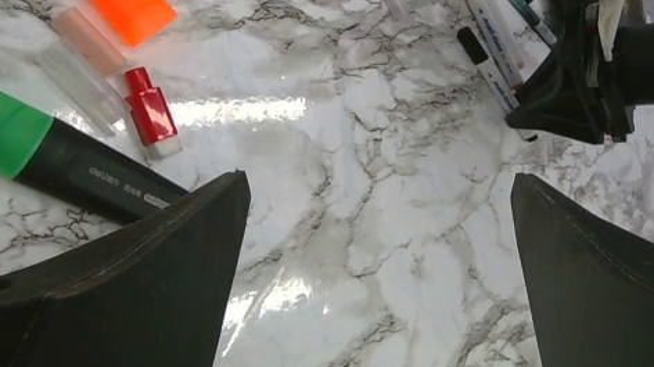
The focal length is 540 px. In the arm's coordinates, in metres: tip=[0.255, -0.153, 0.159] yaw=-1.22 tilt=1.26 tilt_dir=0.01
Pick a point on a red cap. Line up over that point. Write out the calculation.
Red cap: pixel (151, 112)
Going straight down, the gripper lands at: (162, 211)
Error right in the image ≈ -0.013 m
Error up in the image ≈ 0.042 m
Image right, in the arm's axes = (cos(yaw), sin(yaw)) = (cos(-1.22), sin(-1.22)) = (0.344, -0.939)
Image up, in the arm's axes = (-sin(yaw), cos(yaw)) = (0.939, 0.344)
Move = error right * image right + error up * image up = -0.013 * (0.344, -0.939) + 0.042 * (0.939, 0.344) = (0.035, 0.027) m
Target = tip + move = (0.255, -0.153) + (0.035, 0.027) = (0.290, -0.126) m
Length of the move = sqrt(0.035^2 + 0.027^2) = 0.044 m
Lined up to begin with (within 0.02 m)? 0.044 >= 0.02, so no
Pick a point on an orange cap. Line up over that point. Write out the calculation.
Orange cap: pixel (129, 2)
Going straight down, the gripper lands at: (162, 211)
Error right in the image ≈ -0.029 m
Error up in the image ≈ 0.088 m
Image right, in the arm's axes = (cos(yaw), sin(yaw)) = (cos(-1.22), sin(-1.22)) = (0.344, -0.939)
Image up, in the arm's axes = (-sin(yaw), cos(yaw)) = (0.939, 0.344)
Move = error right * image right + error up * image up = -0.029 * (0.344, -0.939) + 0.088 * (0.939, 0.344) = (0.073, 0.058) m
Target = tip + move = (0.255, -0.153) + (0.073, 0.058) = (0.328, -0.095) m
Length of the move = sqrt(0.073^2 + 0.058^2) = 0.093 m
Lined up to begin with (within 0.02 m)? 0.093 >= 0.02, so no
